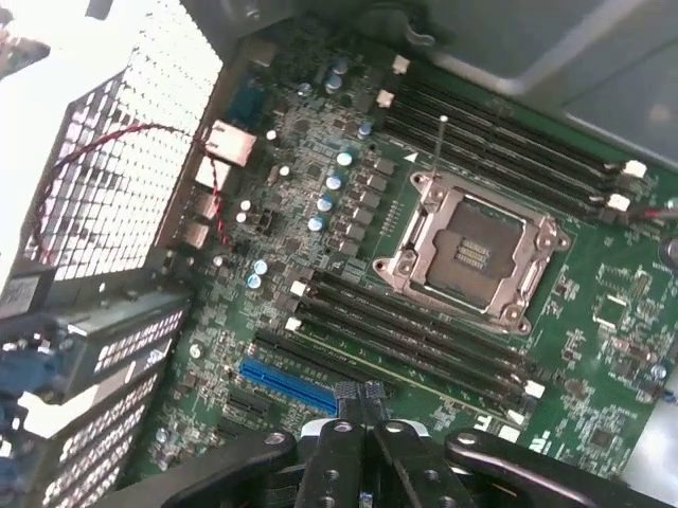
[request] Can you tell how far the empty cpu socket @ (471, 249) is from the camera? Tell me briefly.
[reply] Estimated at 24.8 centimeters.
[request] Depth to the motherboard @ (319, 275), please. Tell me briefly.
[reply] I'd estimate 24.4 centimeters.
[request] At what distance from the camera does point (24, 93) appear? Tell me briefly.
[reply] Maybe 9.8 centimeters.
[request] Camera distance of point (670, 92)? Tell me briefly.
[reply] About 18.2 centimeters.
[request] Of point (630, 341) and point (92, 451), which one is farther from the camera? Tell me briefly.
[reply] Point (630, 341) sits farther back.
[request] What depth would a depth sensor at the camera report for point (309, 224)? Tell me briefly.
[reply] 24.2 centimeters or so.
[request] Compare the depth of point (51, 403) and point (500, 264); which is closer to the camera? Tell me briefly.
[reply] I'd say point (51, 403).
